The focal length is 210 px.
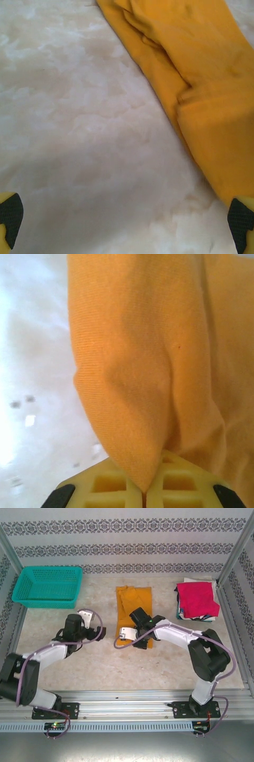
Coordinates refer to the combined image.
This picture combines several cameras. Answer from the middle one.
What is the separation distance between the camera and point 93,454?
5.35 inches

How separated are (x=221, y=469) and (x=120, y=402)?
0.398 ft

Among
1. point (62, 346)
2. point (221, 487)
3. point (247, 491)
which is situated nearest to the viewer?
point (221, 487)

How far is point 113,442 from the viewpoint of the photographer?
64 mm

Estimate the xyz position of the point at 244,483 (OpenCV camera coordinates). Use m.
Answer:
(0.091, 0.080, 0.153)

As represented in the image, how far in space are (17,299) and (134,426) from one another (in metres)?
0.102

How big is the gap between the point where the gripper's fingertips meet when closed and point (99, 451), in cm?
5.2

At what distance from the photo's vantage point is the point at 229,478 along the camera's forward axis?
14.9 centimetres

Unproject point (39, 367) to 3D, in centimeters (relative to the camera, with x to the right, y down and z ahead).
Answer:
(-5.1, -0.8, 12.6)

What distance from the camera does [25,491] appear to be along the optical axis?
13.4 cm

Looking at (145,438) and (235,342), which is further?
(235,342)

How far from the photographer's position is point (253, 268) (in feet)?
0.447

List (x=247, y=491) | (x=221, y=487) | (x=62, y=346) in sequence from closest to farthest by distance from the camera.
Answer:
(x=221, y=487), (x=62, y=346), (x=247, y=491)

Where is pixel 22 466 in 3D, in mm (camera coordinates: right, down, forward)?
(-65, 53, 132)

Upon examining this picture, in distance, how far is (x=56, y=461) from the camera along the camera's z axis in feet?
0.440

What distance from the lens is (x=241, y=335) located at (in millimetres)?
142

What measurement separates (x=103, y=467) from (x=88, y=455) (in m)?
0.065

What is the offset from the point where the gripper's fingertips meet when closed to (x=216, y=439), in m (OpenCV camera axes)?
(0.051, 0.003, 0.041)

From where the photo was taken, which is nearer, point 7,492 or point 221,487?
point 221,487

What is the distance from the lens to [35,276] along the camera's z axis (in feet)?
0.391

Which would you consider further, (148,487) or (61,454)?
(61,454)

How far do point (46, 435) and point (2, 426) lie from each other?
0.025m

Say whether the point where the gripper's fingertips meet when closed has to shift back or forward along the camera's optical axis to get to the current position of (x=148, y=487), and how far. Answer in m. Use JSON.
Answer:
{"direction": "back", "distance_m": 0.031}

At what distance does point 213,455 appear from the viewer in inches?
5.23

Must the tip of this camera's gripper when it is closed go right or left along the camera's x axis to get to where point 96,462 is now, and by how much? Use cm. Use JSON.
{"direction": "left", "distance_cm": 2.8}

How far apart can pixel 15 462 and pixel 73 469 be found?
35 mm

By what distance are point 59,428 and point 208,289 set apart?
131mm
